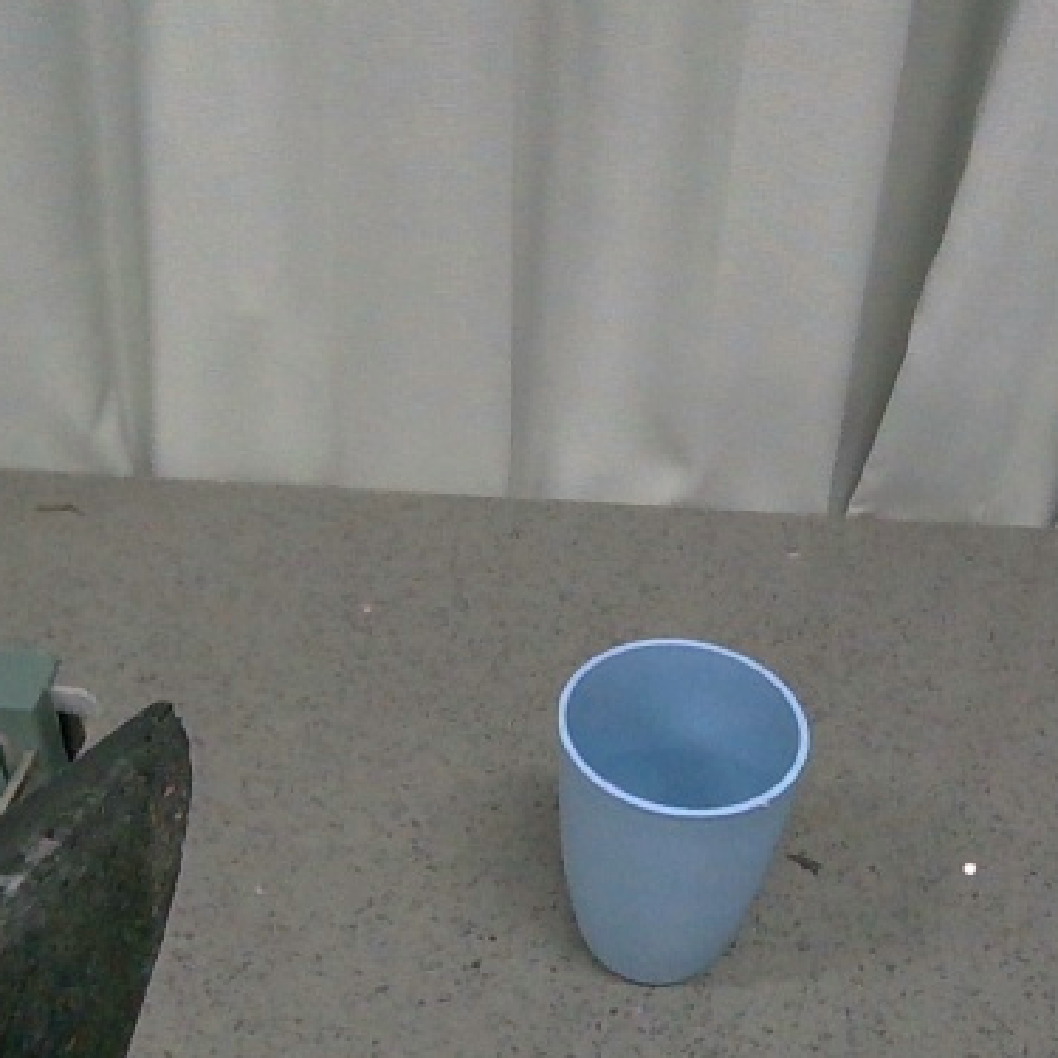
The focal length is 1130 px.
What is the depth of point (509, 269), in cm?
60.0
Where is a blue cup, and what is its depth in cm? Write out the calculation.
Position in the image: (681, 734)
Opposite edges: (684, 641), (684, 980)
Size in the image = 980 - 641 = 339 px
Physical size ≈ 11.5 cm
Distance from the camera = focal length * physical size / size in the image = 1130 * 11.5 / 339 = 38.3 cm
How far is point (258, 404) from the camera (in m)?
0.659
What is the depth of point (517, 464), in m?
0.680
